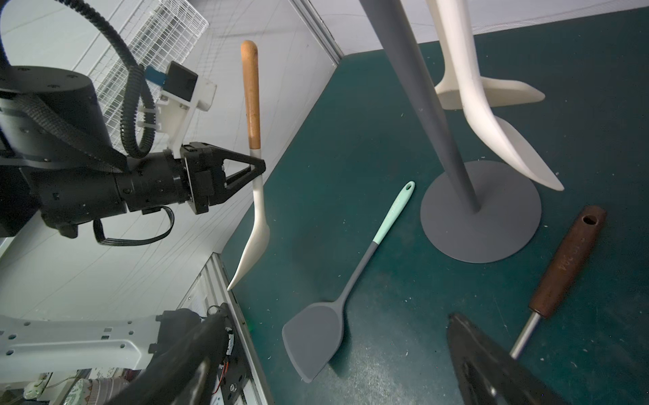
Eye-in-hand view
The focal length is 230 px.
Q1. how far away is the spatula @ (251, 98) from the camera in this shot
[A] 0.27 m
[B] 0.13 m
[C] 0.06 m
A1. A

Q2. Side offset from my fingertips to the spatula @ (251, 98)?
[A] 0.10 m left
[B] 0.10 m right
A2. A

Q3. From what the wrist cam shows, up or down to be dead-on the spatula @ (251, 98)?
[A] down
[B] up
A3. B

